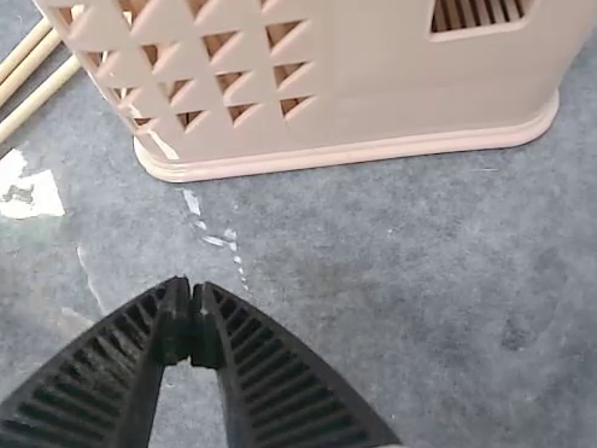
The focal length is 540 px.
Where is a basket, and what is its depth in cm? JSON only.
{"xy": [345, 63], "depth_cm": 14.2}
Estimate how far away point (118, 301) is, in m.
0.184
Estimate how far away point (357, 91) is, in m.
0.153
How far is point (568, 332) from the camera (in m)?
0.154
